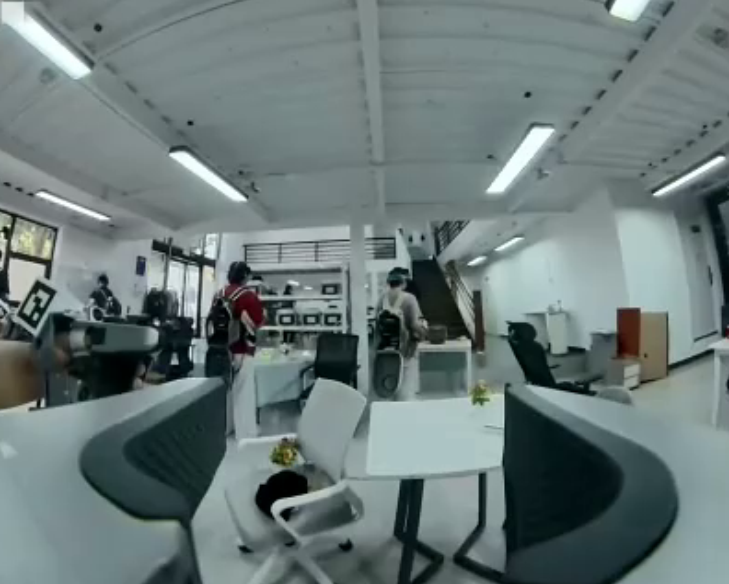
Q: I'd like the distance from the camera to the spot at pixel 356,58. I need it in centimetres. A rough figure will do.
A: Roughly 156 cm.
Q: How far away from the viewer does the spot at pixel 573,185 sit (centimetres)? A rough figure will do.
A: Roughly 351 cm.
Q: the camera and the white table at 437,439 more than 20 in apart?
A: Yes.
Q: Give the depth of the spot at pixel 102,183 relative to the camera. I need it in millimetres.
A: Roughly 2920 mm.
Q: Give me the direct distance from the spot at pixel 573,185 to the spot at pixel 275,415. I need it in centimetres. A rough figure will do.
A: Roughly 529 cm.
